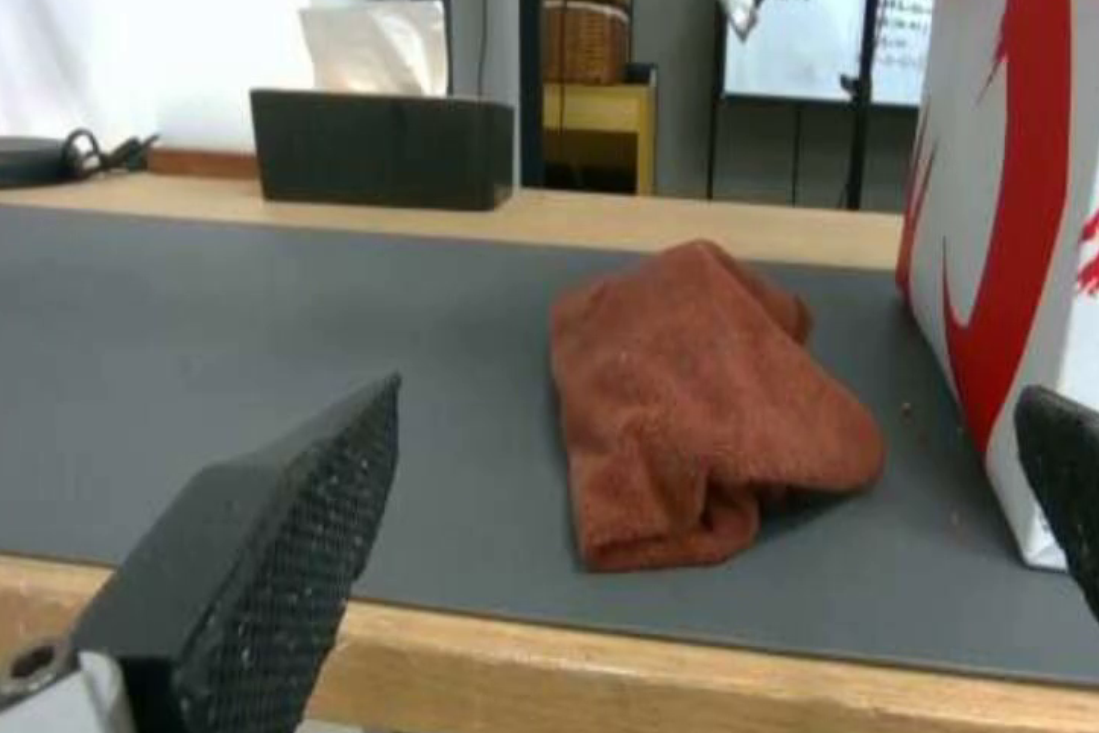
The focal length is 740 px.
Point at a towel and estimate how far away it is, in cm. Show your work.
Position in the image: (698, 406)
Edges: (569, 458), (810, 358)
Apparent span = sqrt((810 - 569)^2 + (458 - 358)^2) = 261 px
Real span ≈ 8.6 cm
Distance from the camera = focal length * real span / apparent span = 740 * 8.6 / 261 = 24.4 cm
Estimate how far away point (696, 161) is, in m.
2.613
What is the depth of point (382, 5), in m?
0.689
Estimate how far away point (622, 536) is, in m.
0.217
